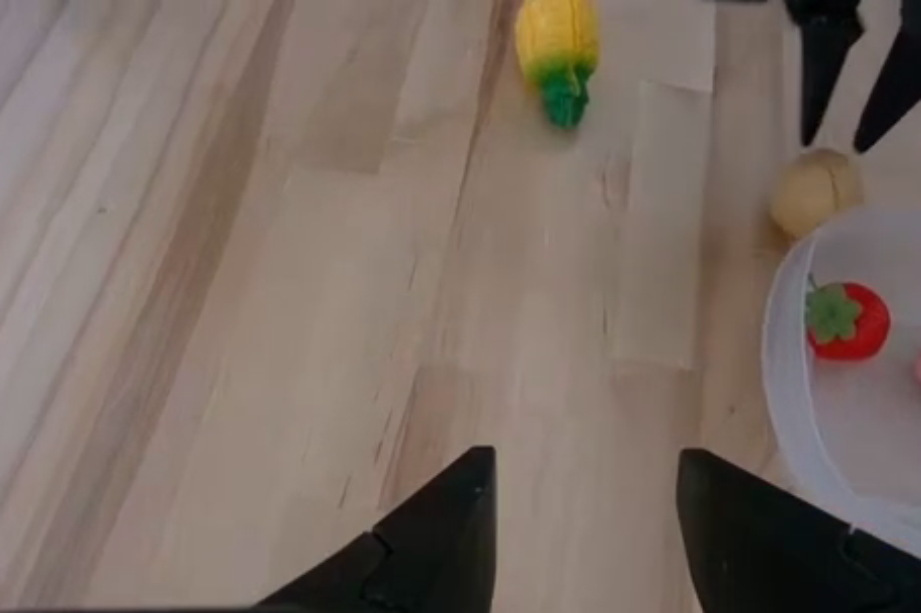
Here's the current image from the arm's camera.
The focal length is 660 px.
Operator: I want to know the distance between the gripper fingertips and the red toy strawberry at x=845, y=314. Report lengths in m. Round it. Number only.
Robot: 0.25
